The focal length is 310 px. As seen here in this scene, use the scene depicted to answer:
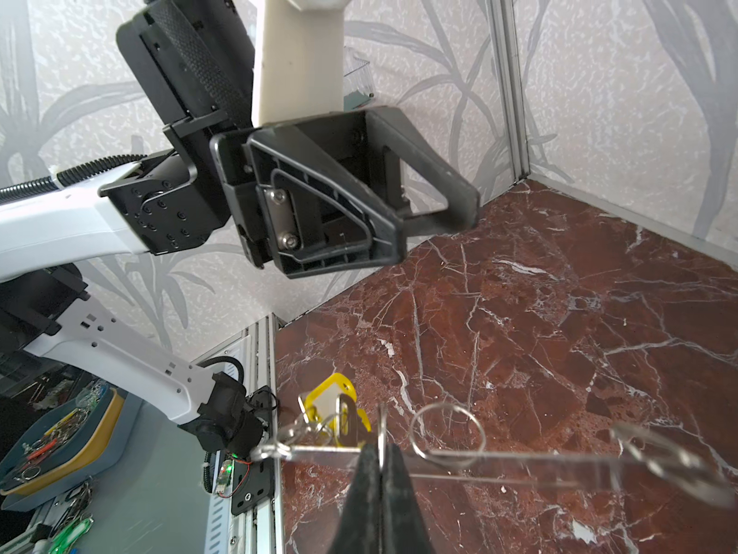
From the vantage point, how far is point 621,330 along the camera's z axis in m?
0.42

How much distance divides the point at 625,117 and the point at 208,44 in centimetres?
61.4

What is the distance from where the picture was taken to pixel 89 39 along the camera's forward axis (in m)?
0.49

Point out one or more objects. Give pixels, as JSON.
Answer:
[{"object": "yellow key", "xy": [329, 403]}]

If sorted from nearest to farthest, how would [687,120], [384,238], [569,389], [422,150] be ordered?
[384,238] < [422,150] < [569,389] < [687,120]

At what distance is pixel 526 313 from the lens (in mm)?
499

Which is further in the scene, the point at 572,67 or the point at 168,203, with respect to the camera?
the point at 572,67

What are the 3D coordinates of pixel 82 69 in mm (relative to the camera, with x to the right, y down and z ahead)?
(-449, -305, 502)

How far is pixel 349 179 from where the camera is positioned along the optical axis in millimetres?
120

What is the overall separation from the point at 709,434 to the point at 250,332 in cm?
81.7

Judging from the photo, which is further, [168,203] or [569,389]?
[569,389]

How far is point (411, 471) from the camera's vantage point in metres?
0.41

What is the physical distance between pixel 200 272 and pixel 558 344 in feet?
2.37

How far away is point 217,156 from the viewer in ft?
0.48

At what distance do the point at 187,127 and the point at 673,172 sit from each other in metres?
0.65

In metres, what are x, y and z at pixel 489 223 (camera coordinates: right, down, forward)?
(0.270, -0.111, 0.691)

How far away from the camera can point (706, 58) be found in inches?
14.77

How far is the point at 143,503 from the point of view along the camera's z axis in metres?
0.57
